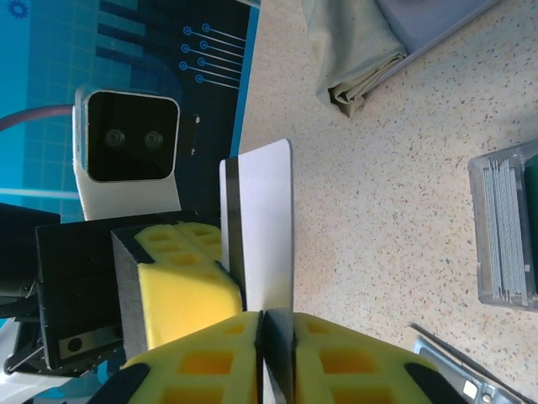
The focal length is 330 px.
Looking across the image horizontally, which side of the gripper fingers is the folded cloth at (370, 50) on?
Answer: Right.
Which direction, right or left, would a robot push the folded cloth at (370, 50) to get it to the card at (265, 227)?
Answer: Left.
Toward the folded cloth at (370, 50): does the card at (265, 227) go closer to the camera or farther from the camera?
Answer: Farther.
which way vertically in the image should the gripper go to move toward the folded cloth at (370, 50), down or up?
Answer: Up.
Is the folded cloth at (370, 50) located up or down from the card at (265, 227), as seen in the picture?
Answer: Up.
